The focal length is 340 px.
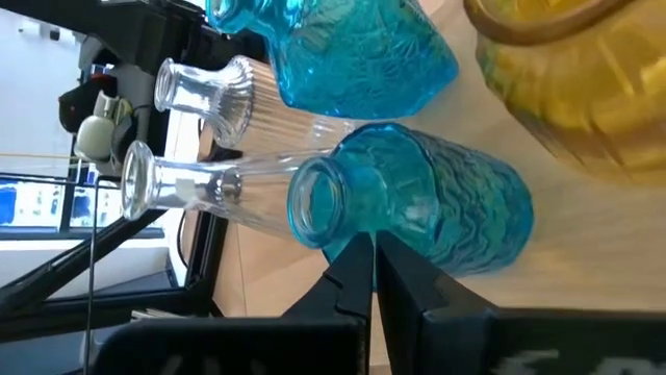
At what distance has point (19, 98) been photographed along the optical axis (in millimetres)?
2180

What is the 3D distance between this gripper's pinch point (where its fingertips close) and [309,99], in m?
0.079

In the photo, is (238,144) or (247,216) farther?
(238,144)

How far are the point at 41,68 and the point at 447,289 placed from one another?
119.60 inches

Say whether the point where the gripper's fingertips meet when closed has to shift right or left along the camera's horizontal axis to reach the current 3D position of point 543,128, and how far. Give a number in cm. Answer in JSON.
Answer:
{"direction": "right", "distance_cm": 4.6}

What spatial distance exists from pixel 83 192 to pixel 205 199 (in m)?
3.203

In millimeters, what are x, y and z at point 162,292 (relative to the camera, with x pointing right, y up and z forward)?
(-257, -153, 488)

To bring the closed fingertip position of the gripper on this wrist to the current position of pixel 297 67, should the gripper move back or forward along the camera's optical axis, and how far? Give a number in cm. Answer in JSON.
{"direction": "forward", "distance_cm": 3.6}

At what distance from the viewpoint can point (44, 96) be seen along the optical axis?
2.248 metres

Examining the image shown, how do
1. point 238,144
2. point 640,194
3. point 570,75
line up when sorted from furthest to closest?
point 238,144 → point 640,194 → point 570,75

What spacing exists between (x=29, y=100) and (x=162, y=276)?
179.0cm

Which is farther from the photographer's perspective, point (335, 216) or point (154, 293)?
point (154, 293)

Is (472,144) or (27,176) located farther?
(27,176)

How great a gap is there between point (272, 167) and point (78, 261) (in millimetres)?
375

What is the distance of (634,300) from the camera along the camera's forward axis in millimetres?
130

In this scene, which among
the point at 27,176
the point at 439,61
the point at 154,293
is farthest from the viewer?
the point at 27,176

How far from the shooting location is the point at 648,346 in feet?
0.115

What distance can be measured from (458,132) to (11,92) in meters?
2.984

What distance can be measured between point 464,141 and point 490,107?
0.022m

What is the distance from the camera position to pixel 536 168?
0.527 ft

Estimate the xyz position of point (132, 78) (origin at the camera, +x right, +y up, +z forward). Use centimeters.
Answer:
(-50.3, 26.3, 81.5)

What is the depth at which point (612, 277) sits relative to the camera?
0.135m

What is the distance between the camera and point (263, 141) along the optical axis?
21.4 centimetres

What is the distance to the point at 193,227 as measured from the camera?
59.1 centimetres

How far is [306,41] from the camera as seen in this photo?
0.451ft

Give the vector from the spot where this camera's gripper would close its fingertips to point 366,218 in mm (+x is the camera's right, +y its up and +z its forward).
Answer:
(-2, 8, 0)

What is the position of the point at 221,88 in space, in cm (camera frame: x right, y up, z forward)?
(-6.9, 5.8, 19.6)
